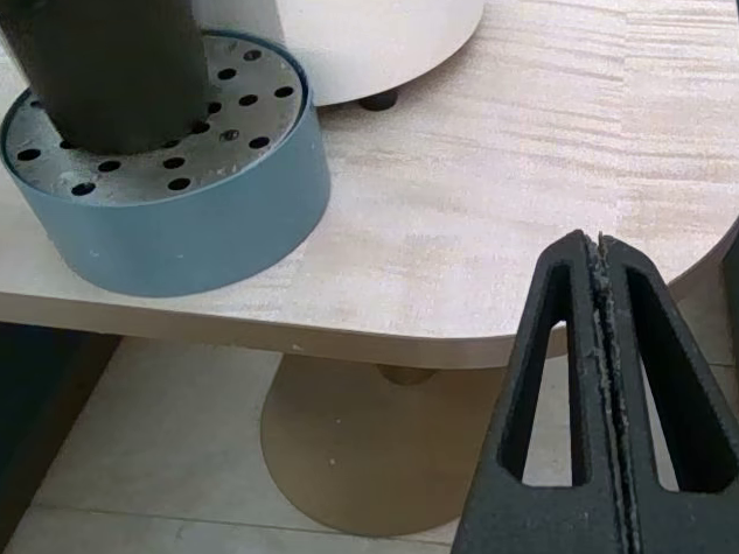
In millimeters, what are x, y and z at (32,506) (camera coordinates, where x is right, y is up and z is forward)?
(-447, -314, 1119)

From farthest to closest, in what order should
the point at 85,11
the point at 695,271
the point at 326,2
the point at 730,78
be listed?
the point at 730,78, the point at 326,2, the point at 695,271, the point at 85,11

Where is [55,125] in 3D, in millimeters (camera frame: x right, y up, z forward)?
(-116, 57, 314)

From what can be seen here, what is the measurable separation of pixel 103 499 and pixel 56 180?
0.904 m

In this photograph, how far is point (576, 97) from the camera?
38.5cm

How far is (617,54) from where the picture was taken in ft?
1.339

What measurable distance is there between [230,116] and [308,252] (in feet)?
0.208

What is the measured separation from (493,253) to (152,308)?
0.139 m

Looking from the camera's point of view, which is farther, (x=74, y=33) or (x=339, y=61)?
(x=339, y=61)

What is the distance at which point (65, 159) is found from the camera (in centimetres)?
31.5

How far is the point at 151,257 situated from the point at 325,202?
0.256 feet

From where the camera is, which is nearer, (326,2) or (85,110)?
(85,110)

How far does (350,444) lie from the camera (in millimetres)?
1087

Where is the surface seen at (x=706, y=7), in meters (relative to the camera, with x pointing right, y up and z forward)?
(0.206, 0.167, 0.433)

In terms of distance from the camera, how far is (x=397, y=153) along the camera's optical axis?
0.370 m

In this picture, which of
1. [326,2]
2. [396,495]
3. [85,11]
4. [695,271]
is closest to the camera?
[85,11]

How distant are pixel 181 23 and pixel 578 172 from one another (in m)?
0.178

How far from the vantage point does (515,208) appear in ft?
1.100

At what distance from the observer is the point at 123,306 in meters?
0.325

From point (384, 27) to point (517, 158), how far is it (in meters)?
0.086

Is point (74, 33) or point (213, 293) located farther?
point (213, 293)

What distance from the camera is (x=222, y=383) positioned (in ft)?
3.957

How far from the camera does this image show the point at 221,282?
12.71 inches
